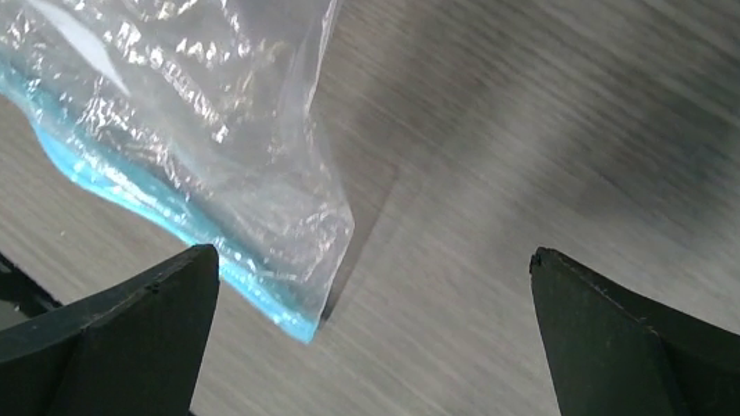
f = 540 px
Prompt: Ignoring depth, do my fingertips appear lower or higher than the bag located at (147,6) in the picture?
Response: lower

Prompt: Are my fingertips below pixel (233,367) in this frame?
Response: no

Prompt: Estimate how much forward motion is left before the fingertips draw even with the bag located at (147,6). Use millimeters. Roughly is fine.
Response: 102

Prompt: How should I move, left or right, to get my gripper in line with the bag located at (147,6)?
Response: left

